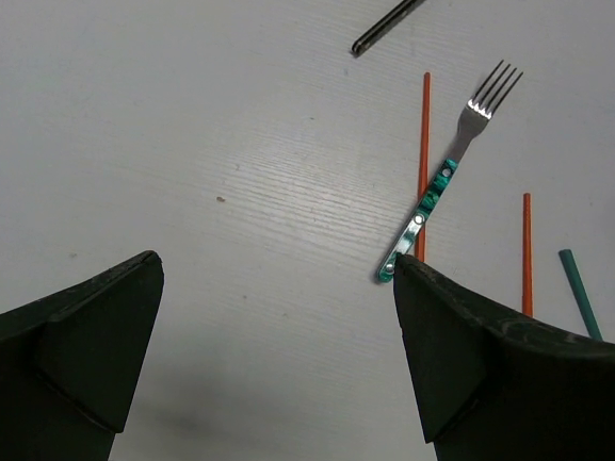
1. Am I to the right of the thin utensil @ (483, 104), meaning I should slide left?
No
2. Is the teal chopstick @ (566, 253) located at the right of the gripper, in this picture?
Yes
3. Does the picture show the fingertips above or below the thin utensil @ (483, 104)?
Below
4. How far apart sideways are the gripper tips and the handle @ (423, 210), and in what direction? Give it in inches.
Right 4.3 inches
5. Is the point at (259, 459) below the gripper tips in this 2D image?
Yes
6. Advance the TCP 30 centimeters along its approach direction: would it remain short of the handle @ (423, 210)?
No
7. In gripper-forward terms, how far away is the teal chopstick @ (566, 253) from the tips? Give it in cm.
11.3 centimeters
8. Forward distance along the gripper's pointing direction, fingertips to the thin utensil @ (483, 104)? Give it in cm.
22.2 centimeters
